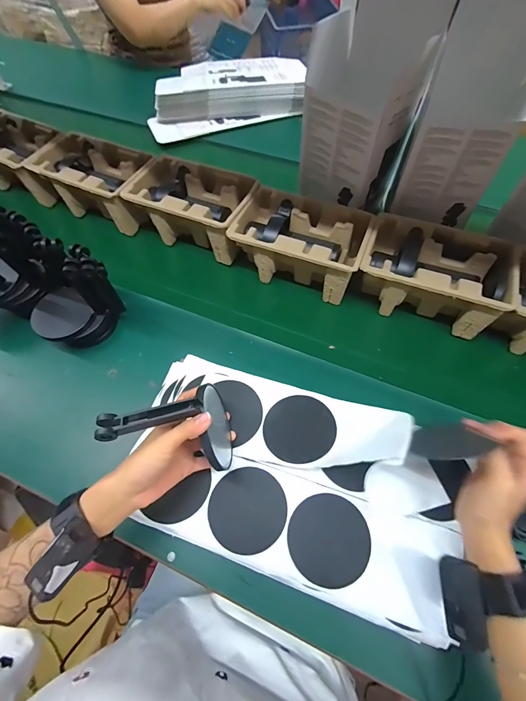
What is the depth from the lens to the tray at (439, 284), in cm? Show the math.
Edge pixels: (362, 257), (516, 302)
True size across the view ~ 27.6 cm
Apparent size = sqrt((516 - 362)**2 + (302 - 257)**2) = 160 px
Focal length ~ 330 px
Depth = focal length * true size / apparent size = 330 * 27.6 / 160 = 56.9 cm
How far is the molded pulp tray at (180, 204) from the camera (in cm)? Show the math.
Edge pixels: (121, 189), (233, 219)
True size across the view ~ 23.0 cm
Apparent size = sqrt((233 - 121)**2 + (219 - 189)**2) = 116 px
Depth = focal length * true size / apparent size = 330 * 23.0 / 116 = 65.4 cm
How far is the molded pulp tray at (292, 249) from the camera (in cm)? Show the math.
Edge pixels: (229, 225), (359, 265)
True size across the view ~ 25.2 cm
Apparent size = sqrt((359 - 229)**2 + (265 - 225)**2) = 136 px
Depth = focal length * true size / apparent size = 330 * 25.2 / 136 = 61.1 cm
